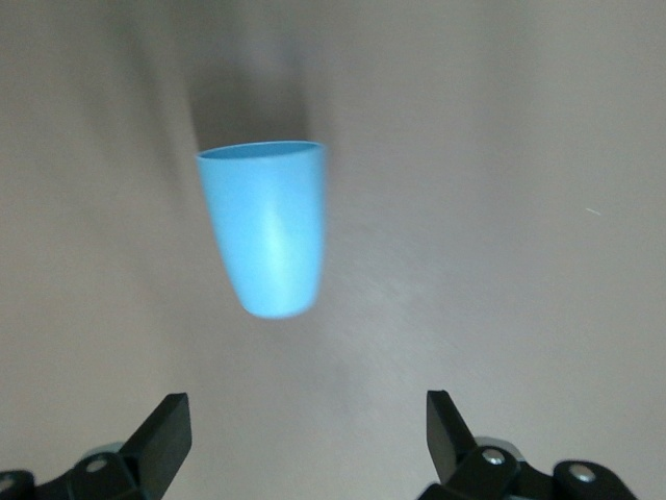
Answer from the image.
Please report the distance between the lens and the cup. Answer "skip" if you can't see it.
219 mm
